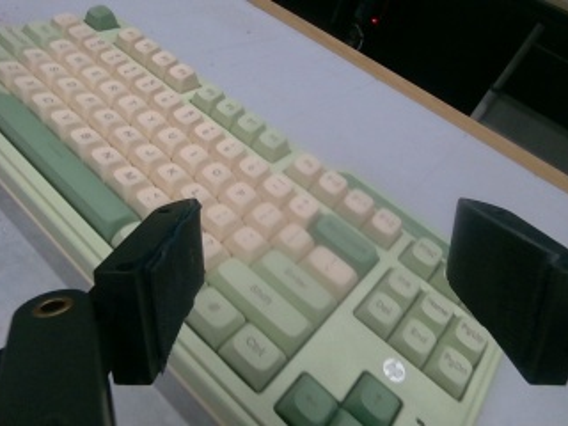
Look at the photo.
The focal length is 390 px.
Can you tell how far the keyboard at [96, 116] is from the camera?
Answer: 22.3cm
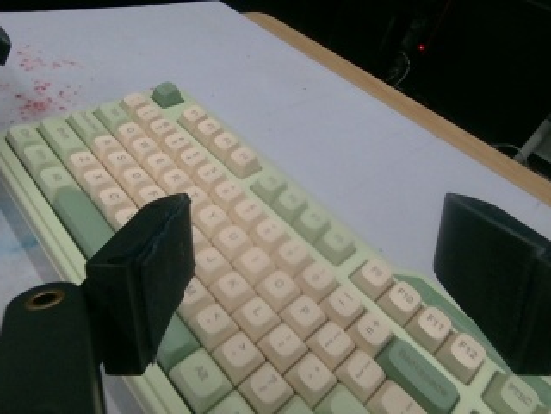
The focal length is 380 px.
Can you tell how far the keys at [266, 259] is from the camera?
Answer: 20.1cm
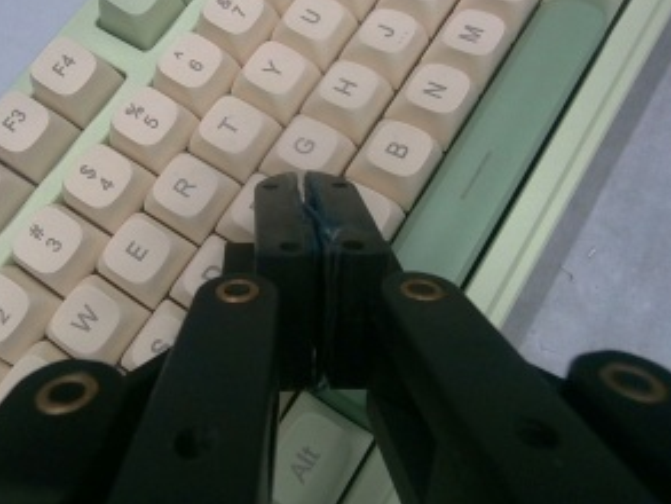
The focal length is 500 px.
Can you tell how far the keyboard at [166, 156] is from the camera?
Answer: 11.9cm
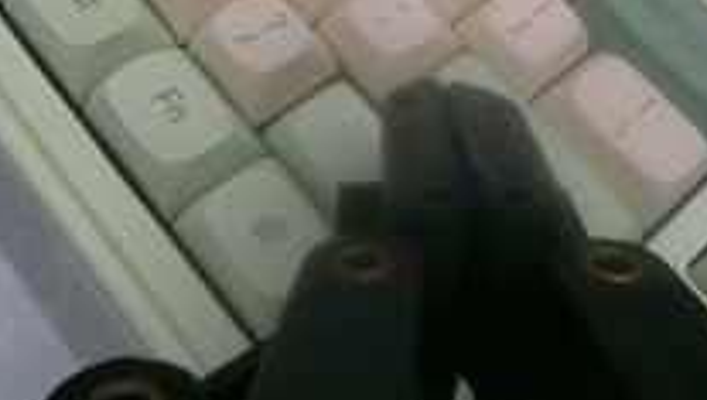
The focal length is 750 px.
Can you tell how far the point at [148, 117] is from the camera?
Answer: 10.6cm
